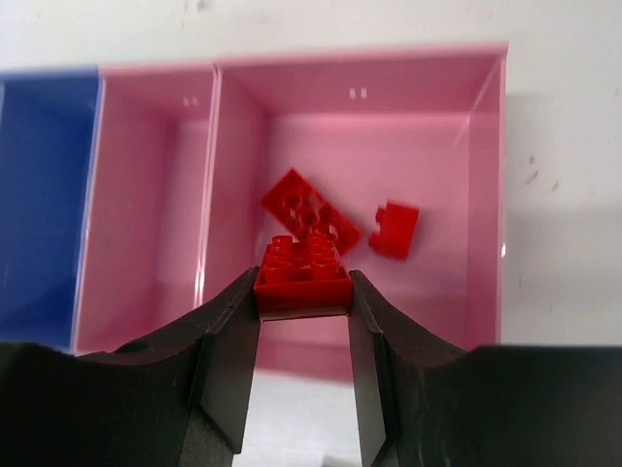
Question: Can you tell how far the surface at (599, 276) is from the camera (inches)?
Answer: Somewhere near 9.0 inches.

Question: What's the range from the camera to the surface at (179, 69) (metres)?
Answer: Estimated at 0.211 metres.

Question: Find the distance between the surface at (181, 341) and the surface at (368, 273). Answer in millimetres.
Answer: approx 183 millimetres

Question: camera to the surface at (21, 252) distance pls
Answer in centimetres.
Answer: Somewhere near 25.4 centimetres.

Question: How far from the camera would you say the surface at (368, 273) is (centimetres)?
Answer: Roughly 25.2 centimetres from the viewpoint.

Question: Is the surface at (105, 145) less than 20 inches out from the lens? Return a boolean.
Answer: True

